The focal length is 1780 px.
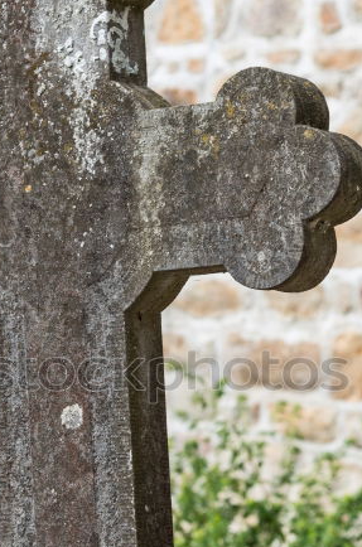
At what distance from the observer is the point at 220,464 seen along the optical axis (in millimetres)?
5729

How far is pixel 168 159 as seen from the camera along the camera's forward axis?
247 cm

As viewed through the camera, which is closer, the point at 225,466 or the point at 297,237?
the point at 297,237

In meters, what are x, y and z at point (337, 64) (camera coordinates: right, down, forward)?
(0.50, -0.67, 5.79)

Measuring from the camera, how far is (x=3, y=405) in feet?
8.44

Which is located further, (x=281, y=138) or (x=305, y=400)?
(x=305, y=400)

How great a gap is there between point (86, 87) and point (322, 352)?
329 centimetres

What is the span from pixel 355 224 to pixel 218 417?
769mm

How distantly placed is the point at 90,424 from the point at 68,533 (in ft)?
0.52

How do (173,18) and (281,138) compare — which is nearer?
(281,138)

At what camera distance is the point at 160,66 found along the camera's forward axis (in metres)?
6.11

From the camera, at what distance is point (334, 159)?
2343mm

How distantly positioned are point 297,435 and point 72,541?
322 centimetres

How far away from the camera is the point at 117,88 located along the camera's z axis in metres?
2.52

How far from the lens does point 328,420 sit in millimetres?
5676

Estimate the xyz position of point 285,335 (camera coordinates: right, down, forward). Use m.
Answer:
(0.34, 0.20, 5.80)

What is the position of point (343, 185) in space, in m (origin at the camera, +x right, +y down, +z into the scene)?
(0.21, -0.11, 2.35)

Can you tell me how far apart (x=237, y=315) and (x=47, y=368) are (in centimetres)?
337

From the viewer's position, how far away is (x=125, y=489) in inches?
96.4

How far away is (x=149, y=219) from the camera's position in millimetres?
2475

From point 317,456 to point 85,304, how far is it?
3.24 meters
